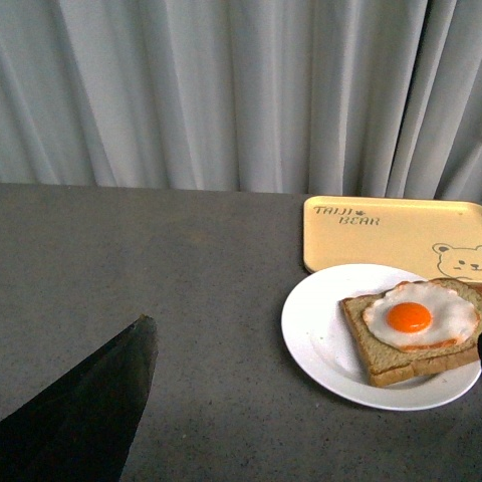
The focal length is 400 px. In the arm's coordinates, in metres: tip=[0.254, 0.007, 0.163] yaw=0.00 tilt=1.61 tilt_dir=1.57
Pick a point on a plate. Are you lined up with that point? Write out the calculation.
Plate: pixel (315, 326)
Going straight down, the gripper lands: below the image
Error right in the image ≈ 0.037 m
Error up in the image ≈ 0.256 m
Image right, in the arm's axes = (cos(yaw), sin(yaw)) = (cos(0.00), sin(0.00)) = (1.000, 0.000)
Image up, in the arm's axes = (-sin(yaw), cos(yaw)) = (0.000, 1.000)
Move = error right × image right + error up × image up = 0.037 × (1.000, 0.000) + 0.256 × (0.000, 1.000) = (0.037, 0.256) m
New position = tip + move = (0.254, 0.007) + (0.037, 0.256) = (0.291, 0.263) m
Distance to move = √(0.037² + 0.256²) = 0.259 m
Lined up (within 0.02 m)? 0.259 ≥ 0.02, so no
